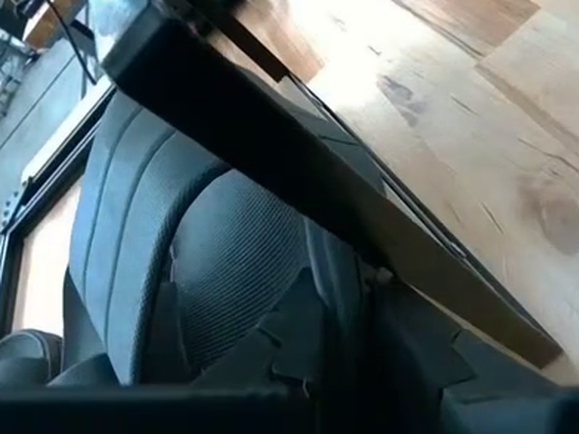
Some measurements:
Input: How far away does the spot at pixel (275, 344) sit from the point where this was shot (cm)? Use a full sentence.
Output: Looking through the camera, the spot at pixel (275, 344) is about 7.0 centimeters away.
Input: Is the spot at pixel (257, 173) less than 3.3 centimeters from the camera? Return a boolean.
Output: False
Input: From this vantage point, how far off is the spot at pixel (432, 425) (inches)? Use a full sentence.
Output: In camera coordinates, the spot at pixel (432, 425) has a depth of 2.5 inches.
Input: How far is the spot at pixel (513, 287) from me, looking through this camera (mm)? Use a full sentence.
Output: The spot at pixel (513, 287) appears at a camera distance of 195 millimeters.
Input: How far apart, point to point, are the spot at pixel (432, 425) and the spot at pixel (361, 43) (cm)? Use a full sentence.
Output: The 3D distance between the spot at pixel (432, 425) and the spot at pixel (361, 43) comes to 30.9 centimeters.
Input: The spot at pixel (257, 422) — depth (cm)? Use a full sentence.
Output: Relative to the camera, the spot at pixel (257, 422) sits at a depth of 3.7 centimeters.
